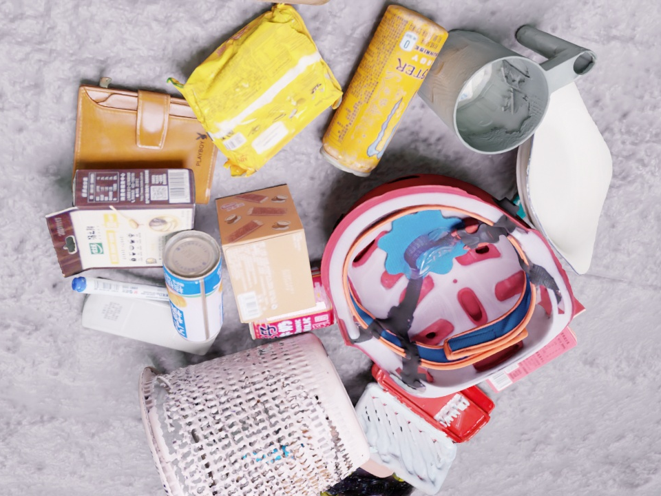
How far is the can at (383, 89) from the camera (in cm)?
57.4
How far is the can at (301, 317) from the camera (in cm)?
68.5
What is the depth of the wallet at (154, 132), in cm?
58.4
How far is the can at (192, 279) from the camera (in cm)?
61.5
